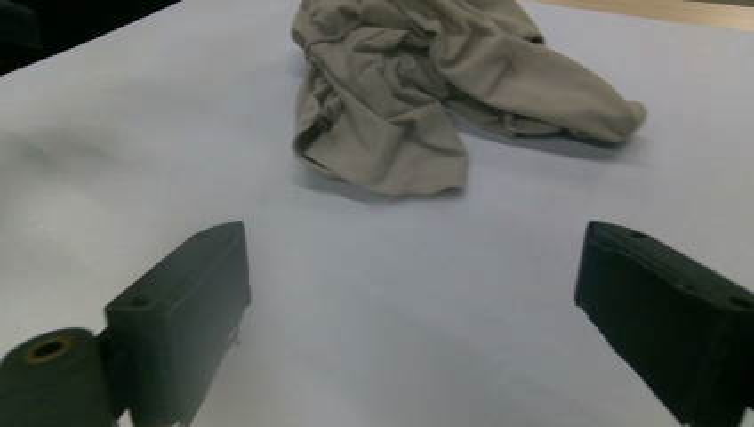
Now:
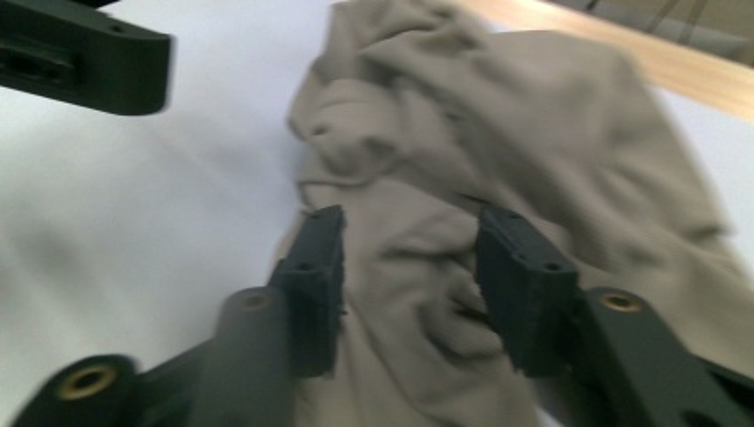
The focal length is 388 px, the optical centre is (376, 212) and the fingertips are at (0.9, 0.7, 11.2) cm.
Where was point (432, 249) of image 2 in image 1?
[381, 45]
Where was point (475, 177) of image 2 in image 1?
[399, 12]
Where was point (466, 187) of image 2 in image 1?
[397, 22]
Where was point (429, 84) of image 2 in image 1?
out of view
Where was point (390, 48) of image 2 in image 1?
out of view
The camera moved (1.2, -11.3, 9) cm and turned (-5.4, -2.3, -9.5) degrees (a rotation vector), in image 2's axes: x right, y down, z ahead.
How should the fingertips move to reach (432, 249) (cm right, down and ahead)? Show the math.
Match in image 1: (381, 45)
Lens distortion: small
With the camera's turn undone = (381, 45) rotated by (5.4, 2.3, 9.5) degrees = (429, 4)
Shift in y = 4 - 249 = -245 px
Pixels from centre = 4 - 212 = -208 px
Depth = (focal length · move down - pixels from centre · move ahead) / shift = (388 · (-11.3) - (-208) · 9) / (-245) = (-4384.4 - (-1872)) / (-245) = -2512.4 / (-245) = 10.3 cm
Right of the camera = (x - centre x) · depth / focal length = (432 - 376) · 10.3 / 388 = 1.5 cm
Down from the camera = (y - centre y) · depth / focal length = (249 - 212) · 10.3 / 388 = 1.0 cm
From the fingertips = (right, down, depth) - fingertips = (1.5, 1.0, 10.3) - (0.9, 0.7, 11.2) = (0.6, 0.3, -0.9) cm
Is that point where the fingertips would close? yes
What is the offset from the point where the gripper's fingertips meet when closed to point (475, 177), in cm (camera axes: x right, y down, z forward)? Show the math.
Match in image 1: (399, 12)
Lens distortion: small
With the camera's turn undone = (399, 12) rotated by (5.4, 2.3, 9.5) degrees = (454, -29)
Shift in y = -29 - 177 = -206 px
Pixels from centre = -29 - 212 = -241 px
Depth = (focal length · move down - pixels from centre · move ahead) / shift = (388 · (-11.3) - (-241) · 9) / (-206) = (-4384.4 - (-2169)) / (-206) = -2215.4 / (-206) = 10.8 cm
Right of the camera = (x - centre x) · depth / focal length = (475 - 376) · 10.8 / 388 = 2.8 cm
Down from the camera = (y - centre y) · depth / focal length = (177 - 212) · 10.8 / 388 = -1.0 cm
From the fingertips = (right, down, depth) - fingertips = (2.8, -1.0, 10.8) - (0.9, 0.7, 11.2) = (1.9, -1.7, -0.4) cm
Is that point where the fingertips would close? maybe
